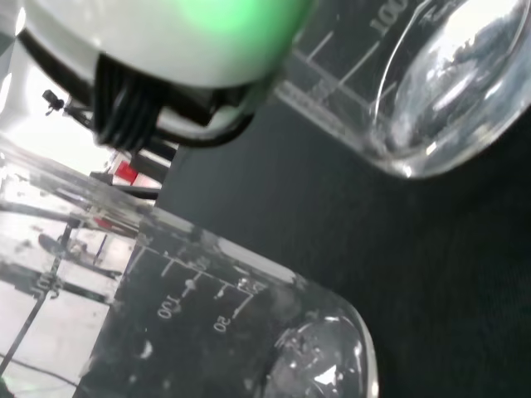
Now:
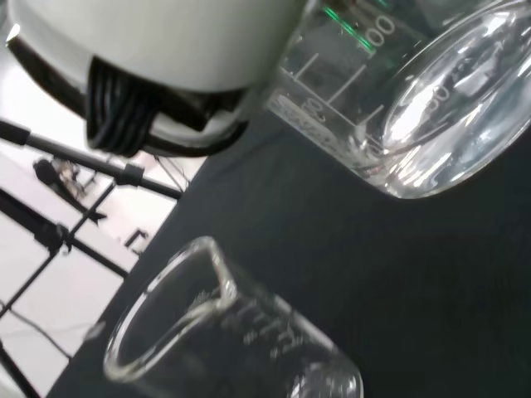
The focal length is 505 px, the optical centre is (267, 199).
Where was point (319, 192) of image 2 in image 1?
[281, 107]
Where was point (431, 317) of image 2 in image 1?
[461, 174]
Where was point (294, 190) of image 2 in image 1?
[255, 122]
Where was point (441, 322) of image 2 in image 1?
[481, 171]
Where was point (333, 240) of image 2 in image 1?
[302, 148]
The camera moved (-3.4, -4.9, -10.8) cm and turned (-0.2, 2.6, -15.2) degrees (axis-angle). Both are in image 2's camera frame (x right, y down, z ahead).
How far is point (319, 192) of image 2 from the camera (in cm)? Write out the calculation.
In image 1: (281, 107)
Lens distortion: small
Without the rotation = (281, 107) rotated by (0.2, -2.6, 15.2) degrees = (282, 109)
Parallax in y = 109 - 192 = -83 px
Pixels from centre = 109 - 199 = -90 px
Depth = (focal length · move down - pixels from centre · move ahead) / parallax = (505 · (-4.9) - (-90) · (-10.8)) / (-83) = (-2474.5 - 972) / (-83) = -3446.5 / (-83) = 41.5 cm
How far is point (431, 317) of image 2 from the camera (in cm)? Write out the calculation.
In image 1: (461, 174)
Lens distortion: small
Without the rotation = (461, 174) rotated by (0.2, -2.6, 15.2) degrees = (435, 221)
Parallax in y = 221 - 317 = -96 px
Pixels from centre = 221 - 199 = 22 px
Depth = (focal length · move down - pixels from centre · move ahead) / parallax = (505 · (-4.9) - 22 · (-10.8)) / (-96) = (-2474.5 - (-237.6)) / (-96) = -2236.9 / (-96) = 23.3 cm
